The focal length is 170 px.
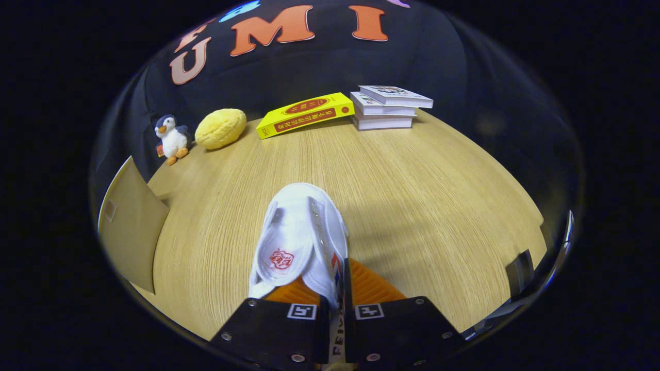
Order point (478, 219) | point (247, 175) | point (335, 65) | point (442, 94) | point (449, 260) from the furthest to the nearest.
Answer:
point (442, 94) > point (335, 65) > point (247, 175) > point (478, 219) > point (449, 260)

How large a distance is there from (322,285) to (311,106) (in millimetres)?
467

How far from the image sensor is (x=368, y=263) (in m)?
0.16

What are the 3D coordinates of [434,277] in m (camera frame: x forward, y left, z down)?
(0.140, -0.108, 0.107)

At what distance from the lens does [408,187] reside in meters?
0.24

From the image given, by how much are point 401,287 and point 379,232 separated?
0.266 ft

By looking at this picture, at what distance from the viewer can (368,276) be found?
106 mm

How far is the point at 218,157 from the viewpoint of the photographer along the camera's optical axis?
36.6cm

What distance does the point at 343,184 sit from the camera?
0.26 metres

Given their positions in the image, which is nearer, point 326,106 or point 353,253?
point 353,253

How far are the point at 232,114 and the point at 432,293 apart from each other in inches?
24.12

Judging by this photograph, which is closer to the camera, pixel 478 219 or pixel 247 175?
pixel 478 219

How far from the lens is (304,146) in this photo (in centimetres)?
35.0

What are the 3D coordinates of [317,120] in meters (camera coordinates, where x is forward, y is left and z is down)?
(0.395, 0.046, -0.211)

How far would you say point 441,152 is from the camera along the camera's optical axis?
0.31 m

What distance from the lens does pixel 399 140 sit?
0.34 metres

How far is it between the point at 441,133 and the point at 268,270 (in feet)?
1.66

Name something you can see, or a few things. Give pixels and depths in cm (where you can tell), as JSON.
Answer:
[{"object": "white shoe", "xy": [299, 242]}, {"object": "worktop", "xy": [412, 196], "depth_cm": 23.0}]
